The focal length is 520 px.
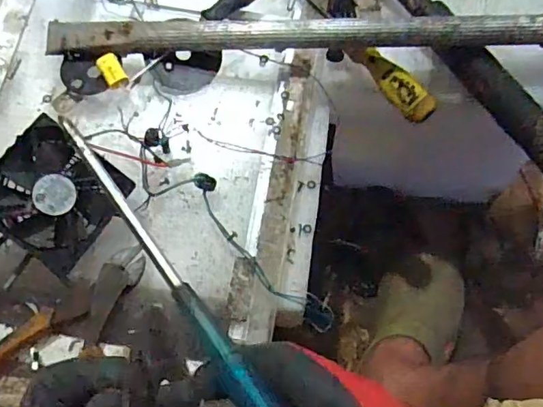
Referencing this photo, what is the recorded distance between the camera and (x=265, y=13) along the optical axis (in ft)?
1.695

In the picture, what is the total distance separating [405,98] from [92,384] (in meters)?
0.350

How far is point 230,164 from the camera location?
1.525 ft

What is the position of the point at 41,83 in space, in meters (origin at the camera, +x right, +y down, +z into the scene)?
(-0.216, -0.112, 0.479)

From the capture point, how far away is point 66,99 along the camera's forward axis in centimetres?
47.6

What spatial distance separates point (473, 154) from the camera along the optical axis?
0.705m

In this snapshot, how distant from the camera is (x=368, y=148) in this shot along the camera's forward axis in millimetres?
723

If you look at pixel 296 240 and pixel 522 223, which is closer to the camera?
pixel 296 240

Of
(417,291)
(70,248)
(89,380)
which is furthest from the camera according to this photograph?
(417,291)

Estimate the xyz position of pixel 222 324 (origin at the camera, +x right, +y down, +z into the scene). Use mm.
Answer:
(-40, 100, 427)

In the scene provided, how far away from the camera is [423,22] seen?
1.465 feet

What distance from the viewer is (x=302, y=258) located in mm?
460

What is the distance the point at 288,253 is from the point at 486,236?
15.69 inches

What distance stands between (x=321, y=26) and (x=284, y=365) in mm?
308

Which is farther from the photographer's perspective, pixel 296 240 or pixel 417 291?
pixel 417 291

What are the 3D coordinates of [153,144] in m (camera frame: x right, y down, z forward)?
(-0.106, -0.052, 0.460)

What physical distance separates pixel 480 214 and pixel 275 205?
391 mm

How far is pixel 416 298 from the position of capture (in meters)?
0.656

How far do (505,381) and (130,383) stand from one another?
306 mm

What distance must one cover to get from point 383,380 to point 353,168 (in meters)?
0.288

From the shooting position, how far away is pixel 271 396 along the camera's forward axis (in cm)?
24.6

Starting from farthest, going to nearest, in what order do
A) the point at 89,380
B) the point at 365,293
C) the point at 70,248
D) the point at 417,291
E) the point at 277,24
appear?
1. the point at 365,293
2. the point at 417,291
3. the point at 277,24
4. the point at 70,248
5. the point at 89,380
